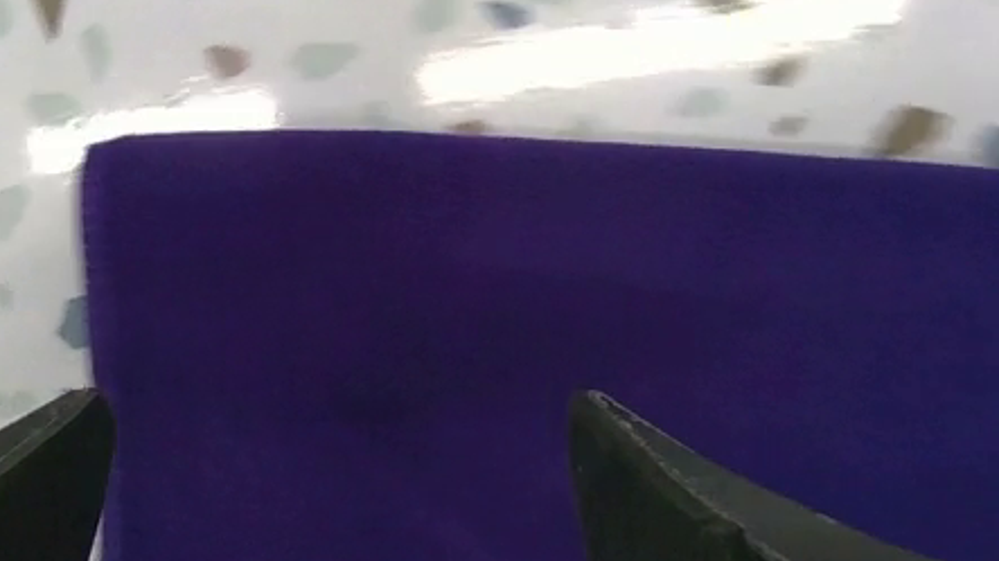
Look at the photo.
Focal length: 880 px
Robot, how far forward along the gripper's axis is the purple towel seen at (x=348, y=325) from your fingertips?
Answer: 2.3 in
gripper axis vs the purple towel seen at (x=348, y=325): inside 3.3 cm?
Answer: no
